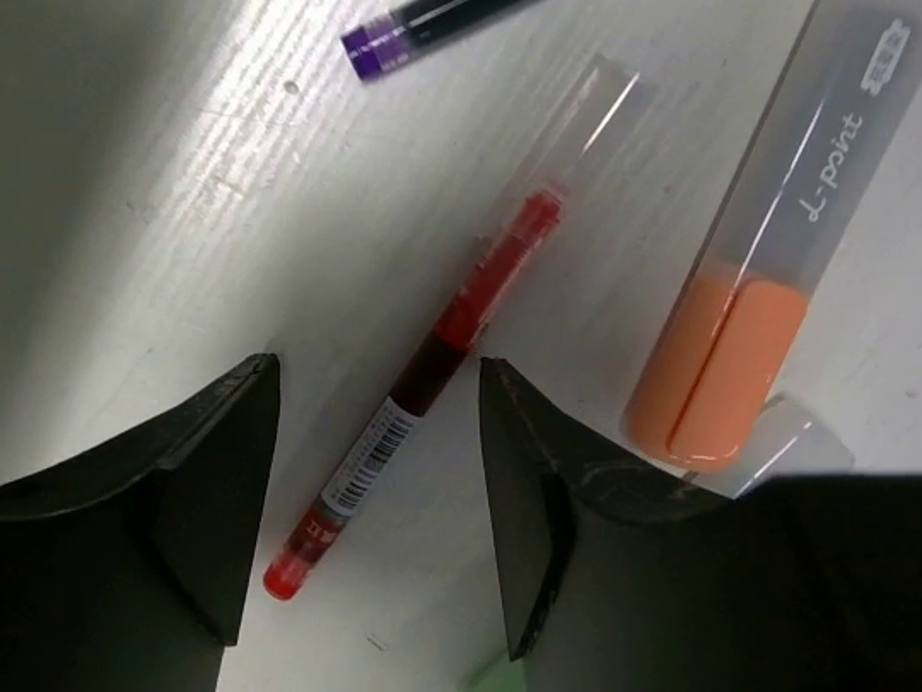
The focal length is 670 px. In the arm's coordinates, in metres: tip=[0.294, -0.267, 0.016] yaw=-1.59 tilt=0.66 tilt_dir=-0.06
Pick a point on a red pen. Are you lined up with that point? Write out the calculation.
Red pen: pixel (441, 354)
Where the gripper would land if it went straight down: (376, 368)
Offset right in the image ~ 0.015 m
Offset up in the image ~ 0.005 m
Image right, in the arm's axes = (cos(yaw), sin(yaw)) = (cos(-1.59), sin(-1.59)) = (-0.019, -1.000)
Image up, in the arm's axes = (-sin(yaw), cos(yaw)) = (1.000, -0.019)
Move = offset right * image right + offset up * image up = 0.015 * (-0.019, -1.000) + 0.005 * (1.000, -0.019) = (0.005, -0.015) m
New position = tip + move = (0.294, -0.267) + (0.005, -0.015) = (0.299, -0.282) m
Distance to move = sqrt(0.005**2 + (-0.015)**2) = 0.016 m
Lined up (within 0.02 m)? 0.016 < 0.02, so yes
